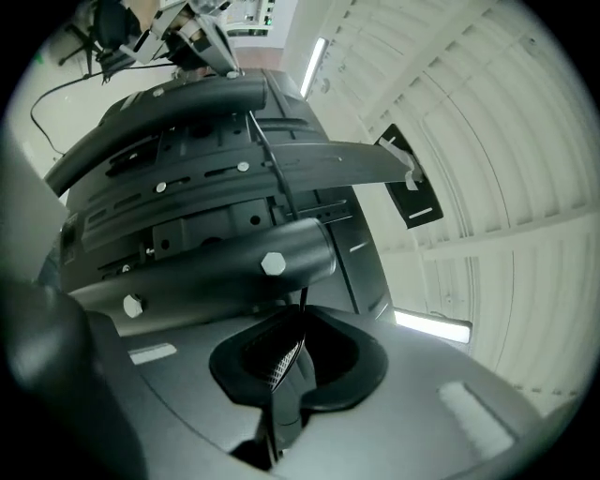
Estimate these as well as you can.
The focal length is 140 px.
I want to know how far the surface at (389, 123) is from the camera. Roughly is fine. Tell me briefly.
Around 104cm.
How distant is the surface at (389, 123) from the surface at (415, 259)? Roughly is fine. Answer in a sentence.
It's about 139cm.
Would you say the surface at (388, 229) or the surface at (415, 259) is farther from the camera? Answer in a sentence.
The surface at (388, 229) is the more distant one.
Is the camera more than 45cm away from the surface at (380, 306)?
no
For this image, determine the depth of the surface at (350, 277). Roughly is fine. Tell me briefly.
22cm or so.
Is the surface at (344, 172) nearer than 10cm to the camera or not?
no
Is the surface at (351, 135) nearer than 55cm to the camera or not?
no
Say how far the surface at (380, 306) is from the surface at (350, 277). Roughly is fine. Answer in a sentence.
They're about 10cm apart.
